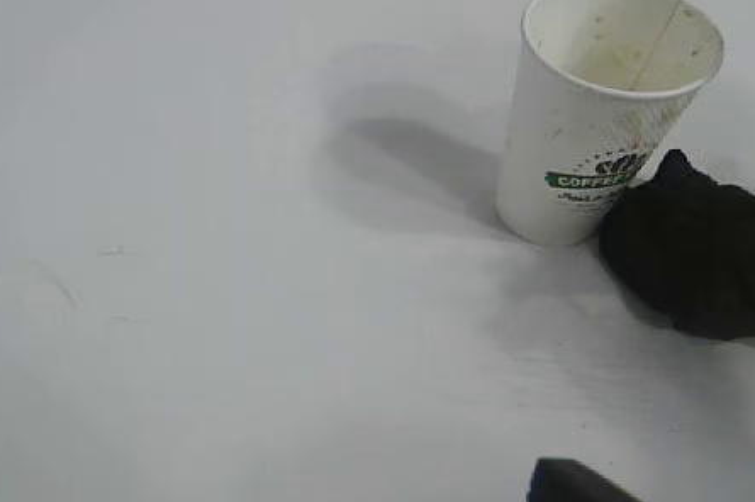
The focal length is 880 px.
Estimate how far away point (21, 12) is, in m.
0.592
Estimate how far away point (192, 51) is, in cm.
57.2
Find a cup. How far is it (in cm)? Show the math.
Position in the image: (616, 55)
Endpoints: (520, 54), (649, 154)
Apparent size = √((649 − 520)² + (154 − 54)²) = 163 px
True size ≈ 7.6 cm
Distance from the camera = focal length × true size ÷ apparent size = 880 × 7.6 ÷ 163 = 41.0 cm
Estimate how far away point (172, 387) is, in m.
0.423
